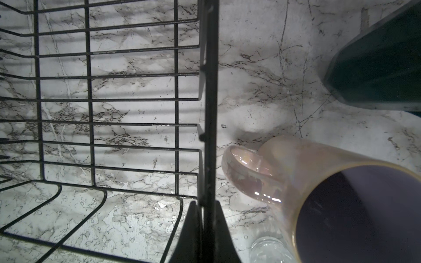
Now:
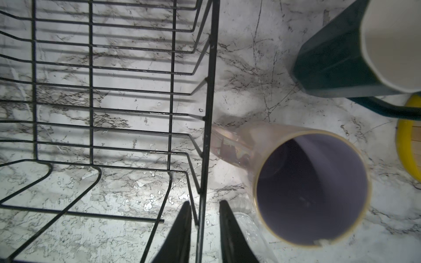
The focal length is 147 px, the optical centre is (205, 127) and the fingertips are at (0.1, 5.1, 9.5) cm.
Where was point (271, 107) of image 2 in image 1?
[302, 119]
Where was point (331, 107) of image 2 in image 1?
[375, 118]
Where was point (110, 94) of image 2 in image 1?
[130, 112]
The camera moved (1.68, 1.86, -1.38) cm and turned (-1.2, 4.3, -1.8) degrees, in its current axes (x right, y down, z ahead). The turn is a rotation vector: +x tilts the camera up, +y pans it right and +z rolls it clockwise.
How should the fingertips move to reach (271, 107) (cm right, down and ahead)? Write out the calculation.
Match in image 1: (302, 119)
Lens distortion: small
With the camera's turn undone = (302, 119) rotated by (1.2, -4.3, 1.8) degrees = (287, 119)
Shift in x = 287 − 271 = 16 px
Pixels from centre = 287 − 205 = 82 px
Depth = (focal length × move right − pixels from centre × move ahead) / shift = (147 × 1.68 − 82 × (-1.38)) / 16 = (246.96 − (-113.16)) / 16 = 360.12 / 16 = 22.5 cm
Right of the camera ≈ 10.1 cm
Down from the camera ≈ -2.9 cm
Offset = (right, down, depth) − fingertips = (10.1, -2.9, 22.5) − (0.1, 5.1, 9.5) = (10.0, -8.0, 13.0) cm
If I closed now, would that point be between the fingertips? no
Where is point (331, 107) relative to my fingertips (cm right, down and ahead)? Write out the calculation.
Match in image 1: (375, 118)
Lens distortion: small
With the camera's turn undone = (375, 118) rotated by (1.2, -4.3, 1.8) degrees = (352, 120)
Shift in x = 352 − 331 = 21 px
Pixels from centre = 352 − 205 = 147 px
Depth = (focal length × move right − pixels from centre × move ahead) / shift = (147 × 1.68 − 147 × (-1.38)) / 21 = (246.96 − (-202.86)) / 21 = 449.82 / 21 = 21.4 cm
Right of the camera ≈ 18.5 cm
Down from the camera ≈ -2.7 cm
Offset = (right, down, depth) − fingertips = (18.5, -2.7, 21.4) − (0.1, 5.1, 9.5) = (18.4, -7.8, 11.9) cm
If I closed now, would that point be between the fingertips? no
